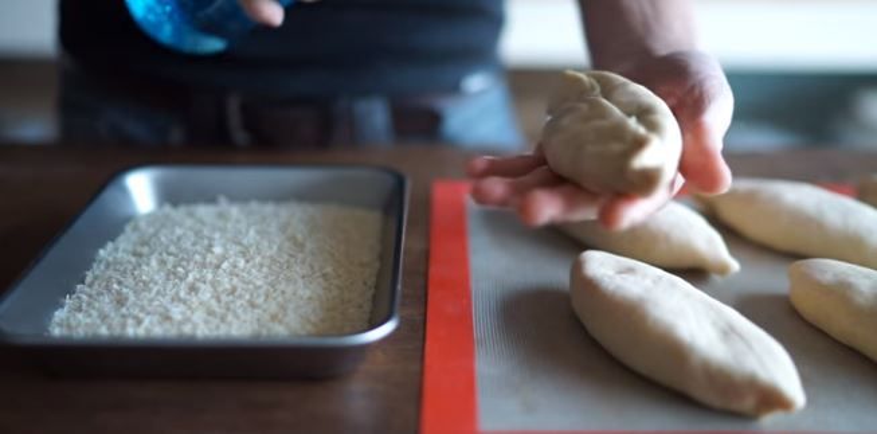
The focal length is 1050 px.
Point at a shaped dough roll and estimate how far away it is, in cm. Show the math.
Pixel: (682, 336)
Edges: (572, 274), (803, 403)
Size in pixels = √((803 − 572)² + (403 − 274)²) = 265 px
True size ≈ 12.0 cm
Distance from the camera = focal length × true size ÷ size in pixels = 1050 × 12.0 ÷ 265 = 47.5 cm
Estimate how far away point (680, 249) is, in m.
0.563
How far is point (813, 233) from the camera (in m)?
0.583
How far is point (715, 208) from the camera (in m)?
0.632
